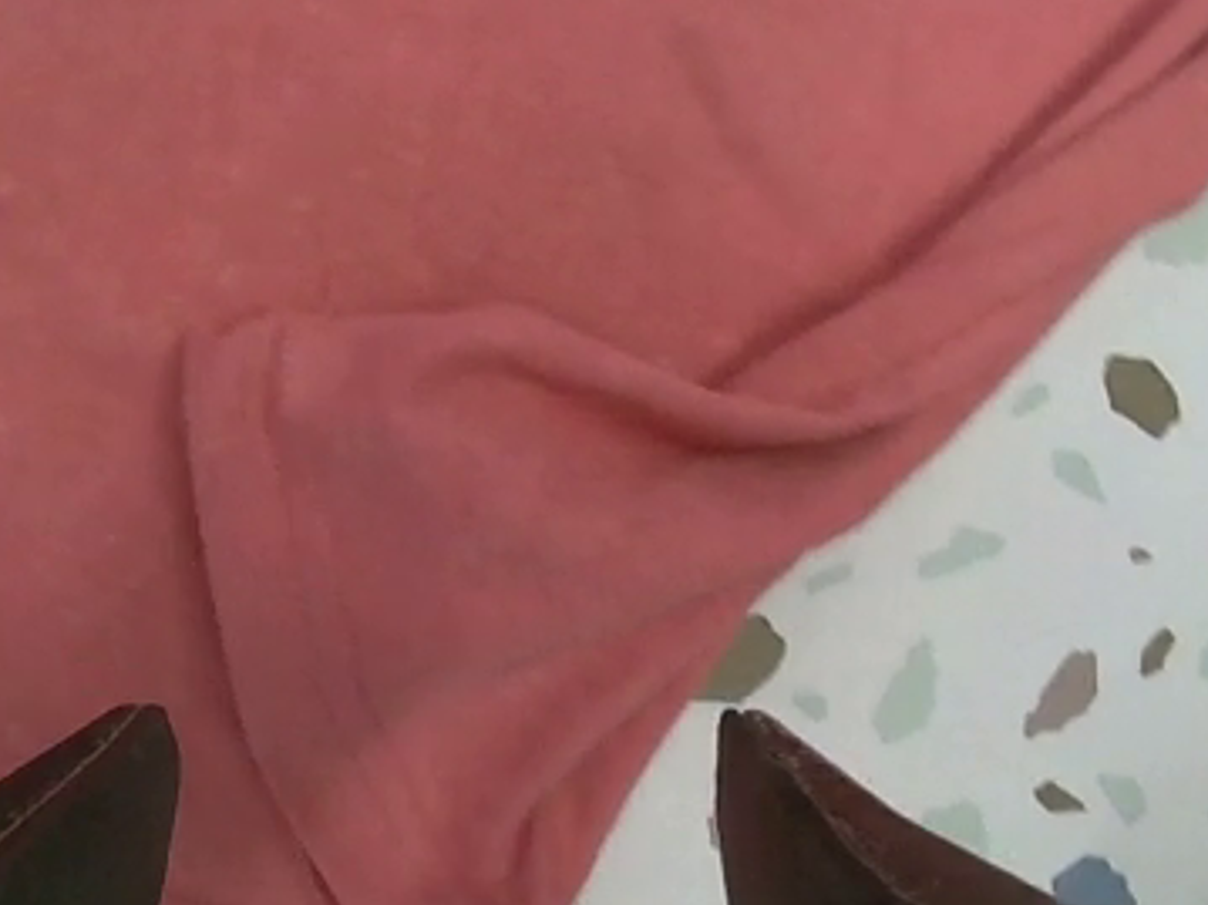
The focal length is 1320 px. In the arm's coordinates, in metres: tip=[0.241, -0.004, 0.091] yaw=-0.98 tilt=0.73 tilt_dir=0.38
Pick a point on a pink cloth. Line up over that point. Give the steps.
Pink cloth: pixel (284, 223)
Going straight down, the gripper lands at: (375, 599)
Offset right in the picture ≈ -0.015 m
Offset up in the picture ≈ 0.063 m
Picture right, in the arm's axes = (cos(yaw), sin(yaw)) = (cos(-0.98), sin(-0.98)) = (0.557, -0.830)
Picture up, in the arm's axes = (-sin(yaw), cos(yaw)) = (0.830, 0.557)
Move = offset right · picture right + offset up · picture up = -0.015 · (0.557, -0.830) + 0.063 · (0.830, 0.557) = (0.044, 0.048) m
Goal = tip + move = (0.241, -0.004) + (0.044, 0.048) = (0.285, 0.044) m
Distance to move = √(0.044² + 0.048²) = 0.065 m
Lined up before moving (within 0.02 m)? 0.065 ≥ 0.02, so no
